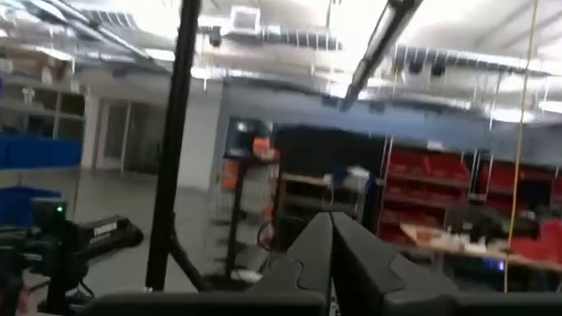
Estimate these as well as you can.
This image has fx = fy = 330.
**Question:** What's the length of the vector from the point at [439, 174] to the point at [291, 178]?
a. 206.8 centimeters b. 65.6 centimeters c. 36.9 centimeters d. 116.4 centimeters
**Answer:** a.

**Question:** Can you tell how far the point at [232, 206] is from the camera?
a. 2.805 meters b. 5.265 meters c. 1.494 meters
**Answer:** a.

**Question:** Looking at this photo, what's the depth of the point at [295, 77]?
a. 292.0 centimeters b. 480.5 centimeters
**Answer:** b.

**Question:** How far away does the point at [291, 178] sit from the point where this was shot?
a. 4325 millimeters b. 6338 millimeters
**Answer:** a.

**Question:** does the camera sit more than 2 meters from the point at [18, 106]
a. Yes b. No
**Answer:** a.

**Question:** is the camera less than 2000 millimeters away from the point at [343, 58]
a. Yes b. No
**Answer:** b.

